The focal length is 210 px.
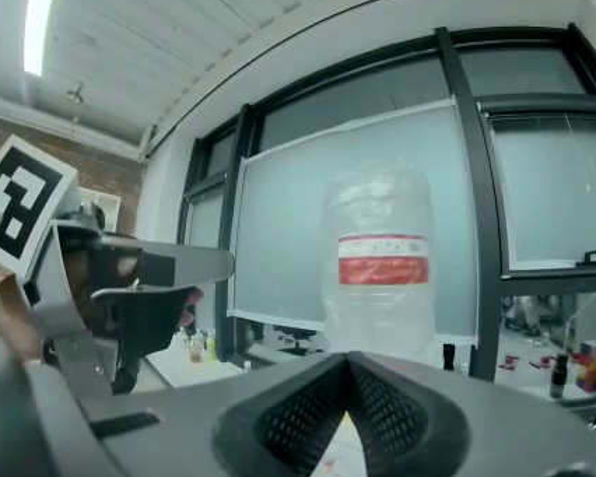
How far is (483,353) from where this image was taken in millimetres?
533

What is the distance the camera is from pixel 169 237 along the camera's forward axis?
2.11 m

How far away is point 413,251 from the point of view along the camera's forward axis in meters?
0.36

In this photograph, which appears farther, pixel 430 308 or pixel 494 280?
pixel 494 280

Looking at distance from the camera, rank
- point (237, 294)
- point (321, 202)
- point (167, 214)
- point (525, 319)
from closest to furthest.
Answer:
point (525, 319), point (321, 202), point (237, 294), point (167, 214)

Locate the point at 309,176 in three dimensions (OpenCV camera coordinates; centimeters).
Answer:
(6.6, -37.8, 128.0)

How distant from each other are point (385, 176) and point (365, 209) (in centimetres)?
7.7

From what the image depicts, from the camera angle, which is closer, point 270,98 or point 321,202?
point 321,202

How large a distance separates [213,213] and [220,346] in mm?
1118

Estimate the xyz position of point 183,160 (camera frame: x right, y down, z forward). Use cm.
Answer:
(-129.4, -87.3, 226.3)

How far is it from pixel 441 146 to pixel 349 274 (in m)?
0.89

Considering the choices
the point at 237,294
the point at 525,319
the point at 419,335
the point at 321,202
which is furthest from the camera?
the point at 237,294

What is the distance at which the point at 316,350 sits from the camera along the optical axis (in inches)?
46.60

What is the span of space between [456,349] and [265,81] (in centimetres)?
219.6

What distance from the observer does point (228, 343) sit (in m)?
1.51

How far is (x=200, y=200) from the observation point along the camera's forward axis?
210.2cm

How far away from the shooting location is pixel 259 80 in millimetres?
1518

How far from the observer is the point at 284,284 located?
1.28 metres

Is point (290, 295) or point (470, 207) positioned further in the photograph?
point (290, 295)

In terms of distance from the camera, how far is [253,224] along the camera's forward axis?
1.53 m

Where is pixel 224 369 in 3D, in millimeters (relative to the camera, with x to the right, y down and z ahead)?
(-538, 888, 1312)

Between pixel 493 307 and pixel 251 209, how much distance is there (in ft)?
5.06

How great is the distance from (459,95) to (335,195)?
37.16 inches
